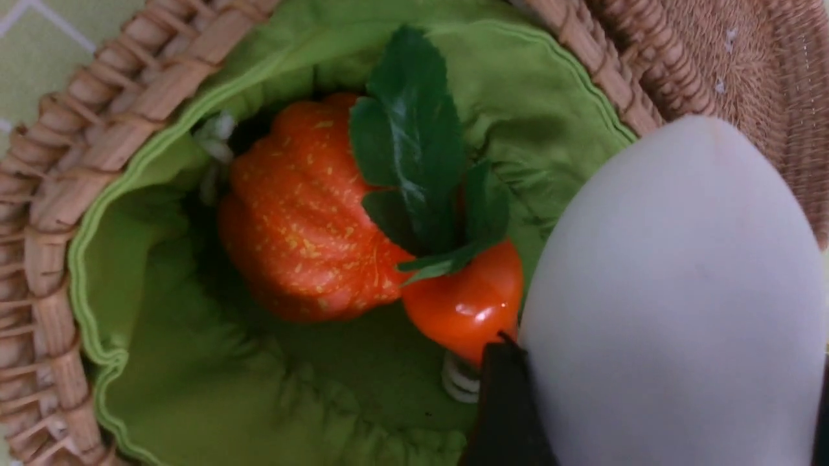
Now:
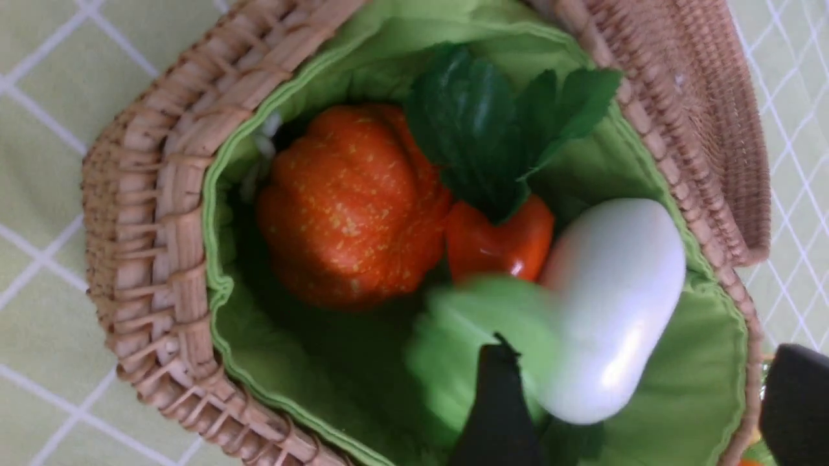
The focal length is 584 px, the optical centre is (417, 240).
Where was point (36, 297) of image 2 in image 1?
hidden
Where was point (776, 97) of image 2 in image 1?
out of view
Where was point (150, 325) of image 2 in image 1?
[35, 403]
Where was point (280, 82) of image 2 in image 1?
[151, 133]
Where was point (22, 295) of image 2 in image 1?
out of view
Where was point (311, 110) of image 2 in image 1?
[275, 104]
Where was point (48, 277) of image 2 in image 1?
hidden
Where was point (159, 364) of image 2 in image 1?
[53, 439]
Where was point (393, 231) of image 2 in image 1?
[363, 246]
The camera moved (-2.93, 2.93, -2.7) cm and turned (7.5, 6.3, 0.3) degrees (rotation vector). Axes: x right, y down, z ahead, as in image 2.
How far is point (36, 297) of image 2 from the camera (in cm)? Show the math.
Match in image 1: hidden, so can't triangulate
Depth ≈ 21.8 cm
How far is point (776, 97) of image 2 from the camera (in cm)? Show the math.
Match in image 1: out of view, so can't triangulate
Depth ≈ 46.6 cm
